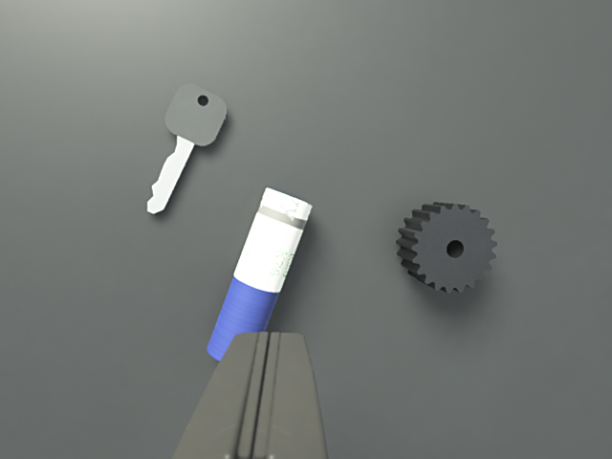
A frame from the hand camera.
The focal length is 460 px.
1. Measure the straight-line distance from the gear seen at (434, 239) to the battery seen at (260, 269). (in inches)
2.6 inches
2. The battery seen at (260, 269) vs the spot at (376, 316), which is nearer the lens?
The battery seen at (260, 269)
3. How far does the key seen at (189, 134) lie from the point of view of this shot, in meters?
0.171 meters
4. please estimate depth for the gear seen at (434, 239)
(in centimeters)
17.2 centimeters
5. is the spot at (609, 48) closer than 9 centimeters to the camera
No
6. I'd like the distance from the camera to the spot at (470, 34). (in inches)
7.3 inches
